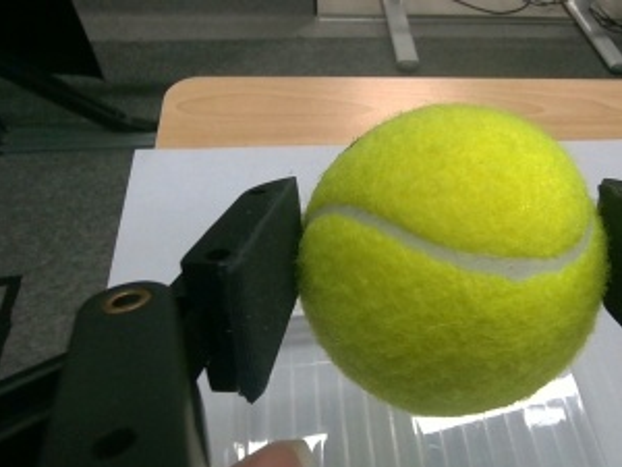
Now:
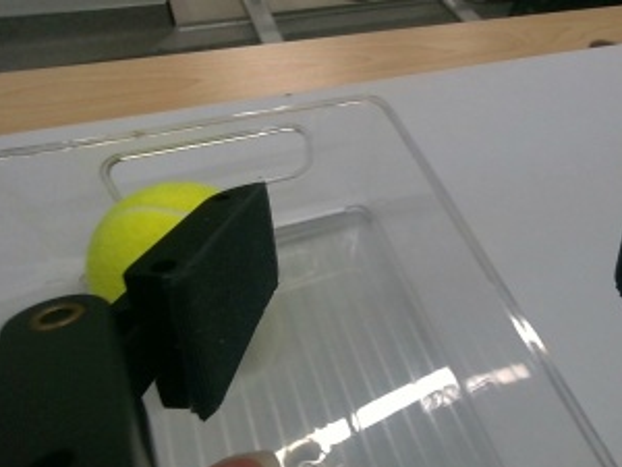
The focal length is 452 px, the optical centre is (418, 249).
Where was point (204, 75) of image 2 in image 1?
[377, 104]
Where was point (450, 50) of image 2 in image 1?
out of view
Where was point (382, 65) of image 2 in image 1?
[555, 119]
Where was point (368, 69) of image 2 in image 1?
[540, 121]
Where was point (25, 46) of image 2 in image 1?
[188, 19]
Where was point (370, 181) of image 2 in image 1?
hidden
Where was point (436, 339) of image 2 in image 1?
out of view
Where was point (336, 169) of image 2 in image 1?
hidden
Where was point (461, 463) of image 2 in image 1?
out of view
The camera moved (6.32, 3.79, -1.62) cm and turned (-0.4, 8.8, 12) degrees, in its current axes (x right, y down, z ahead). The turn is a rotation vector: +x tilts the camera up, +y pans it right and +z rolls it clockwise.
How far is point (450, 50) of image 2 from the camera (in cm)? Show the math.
Match in image 1: out of view, so can't triangulate
Estimated depth ≈ 43.2 cm
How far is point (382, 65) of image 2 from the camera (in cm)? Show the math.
Match in image 1: (555, 119)
Lens distortion: small
Corrected for the turn = (555, 119) rotated by (0.4, -8.8, -12) degrees = (454, 102)
Disparity in x = 454 - 382 = 72 px
Pixels from centre = 454 - 418 = 36 px
Depth = (focal length · move right - pixels from centre · move ahead) / disparity = (452 · 6.32 - 36 · (-1.62)) / 72 = (2856.64 - (-58.32)) / 72 = 2914.96 / 72 = 40.5 cm
